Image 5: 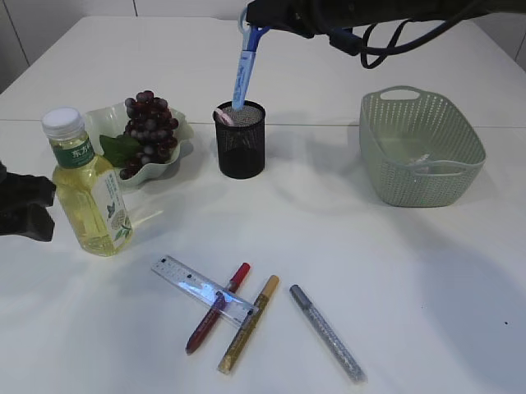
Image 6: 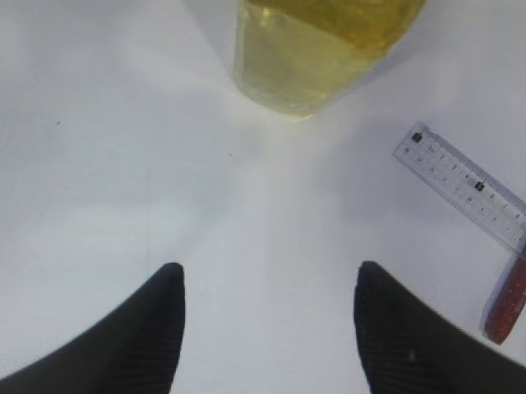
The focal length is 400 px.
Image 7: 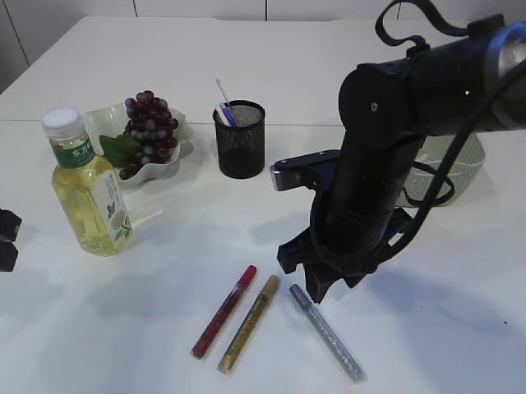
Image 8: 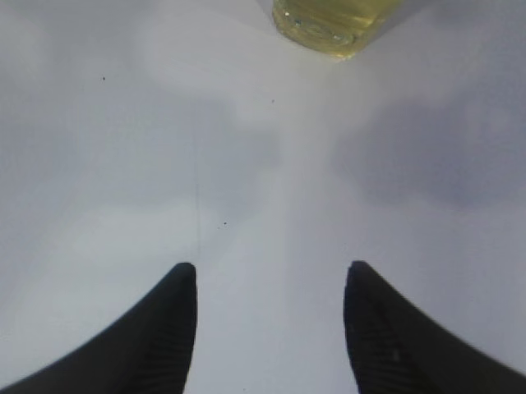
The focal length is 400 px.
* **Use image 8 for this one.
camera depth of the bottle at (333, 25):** 214 mm
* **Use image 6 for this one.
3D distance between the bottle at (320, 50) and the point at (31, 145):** 188 mm
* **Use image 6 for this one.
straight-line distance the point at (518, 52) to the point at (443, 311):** 177 mm
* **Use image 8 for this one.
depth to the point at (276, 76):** 250 mm
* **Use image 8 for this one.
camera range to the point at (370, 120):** 251 mm
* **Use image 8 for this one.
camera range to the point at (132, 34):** 249 mm
